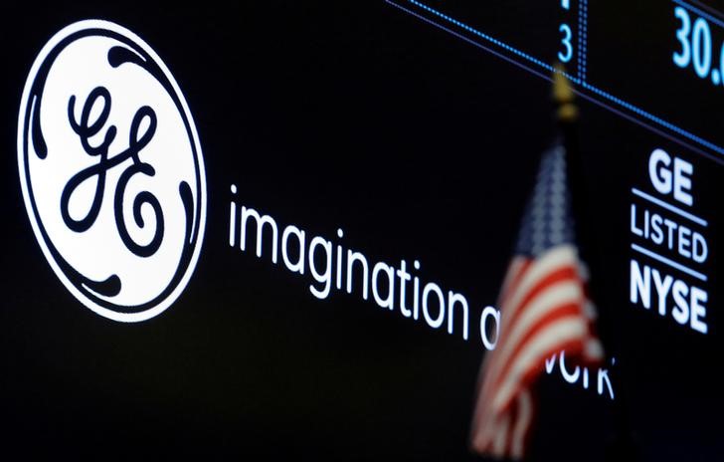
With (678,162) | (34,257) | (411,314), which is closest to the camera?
(34,257)

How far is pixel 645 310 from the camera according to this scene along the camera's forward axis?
15.6 ft

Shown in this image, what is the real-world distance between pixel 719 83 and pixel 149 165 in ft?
6.42

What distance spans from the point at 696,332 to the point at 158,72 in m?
1.69

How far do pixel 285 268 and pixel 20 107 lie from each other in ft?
2.21

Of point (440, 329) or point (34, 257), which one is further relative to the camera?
point (440, 329)

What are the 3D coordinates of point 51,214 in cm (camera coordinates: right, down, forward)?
(-54, -3, 354)

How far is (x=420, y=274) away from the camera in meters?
4.21

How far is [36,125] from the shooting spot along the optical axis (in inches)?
140

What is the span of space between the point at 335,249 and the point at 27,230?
2.53 feet

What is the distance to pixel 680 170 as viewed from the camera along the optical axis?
495 centimetres

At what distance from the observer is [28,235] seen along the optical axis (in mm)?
3484

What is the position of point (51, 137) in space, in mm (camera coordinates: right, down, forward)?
(-549, -164, 3570)

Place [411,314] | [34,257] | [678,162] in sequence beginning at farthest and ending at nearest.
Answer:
[678,162]
[411,314]
[34,257]

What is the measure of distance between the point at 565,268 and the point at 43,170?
3.05ft

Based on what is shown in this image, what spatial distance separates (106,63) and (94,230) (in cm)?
32

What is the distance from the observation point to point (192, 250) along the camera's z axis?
3775 mm

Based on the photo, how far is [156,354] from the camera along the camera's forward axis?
3654 millimetres

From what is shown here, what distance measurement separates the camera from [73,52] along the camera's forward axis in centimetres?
365

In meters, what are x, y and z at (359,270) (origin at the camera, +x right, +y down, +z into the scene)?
(-0.01, 0.08, 4.09)

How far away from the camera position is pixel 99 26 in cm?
371

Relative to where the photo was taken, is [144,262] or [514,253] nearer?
[144,262]
